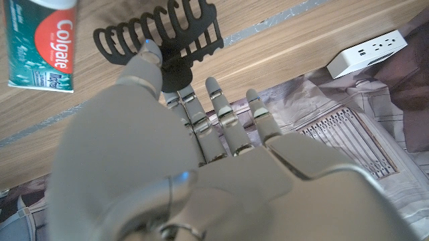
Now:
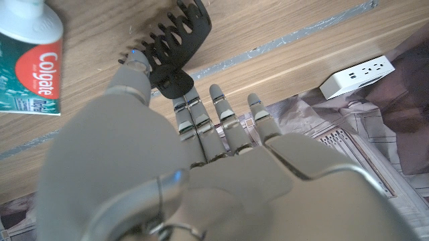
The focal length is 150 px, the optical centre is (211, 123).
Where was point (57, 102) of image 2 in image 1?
[70, 78]
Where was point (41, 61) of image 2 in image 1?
[59, 29]
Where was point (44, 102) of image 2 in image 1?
[59, 77]
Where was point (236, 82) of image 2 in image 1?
[242, 60]
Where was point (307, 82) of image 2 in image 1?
[314, 61]
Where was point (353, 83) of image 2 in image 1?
[362, 60]
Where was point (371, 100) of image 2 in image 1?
[380, 79]
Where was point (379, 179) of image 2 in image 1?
[382, 157]
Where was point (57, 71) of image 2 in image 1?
[72, 42]
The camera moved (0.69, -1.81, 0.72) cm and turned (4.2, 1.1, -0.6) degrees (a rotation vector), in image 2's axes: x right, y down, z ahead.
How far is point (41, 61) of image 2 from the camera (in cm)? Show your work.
Match in image 1: (59, 29)
Lens distortion: small, but non-square pixels can throw off triangulation
Depth ≈ 11.7 cm
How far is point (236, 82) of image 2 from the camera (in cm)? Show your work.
Match in image 1: (242, 60)
Lens distortion: small
With the camera's turn undone = (242, 60) rotated by (-4.2, -1.1, 0.6) degrees = (239, 73)
Disparity in y = 73 - 82 = -9 px, too small to triangulate
Depth ≈ 30.1 cm
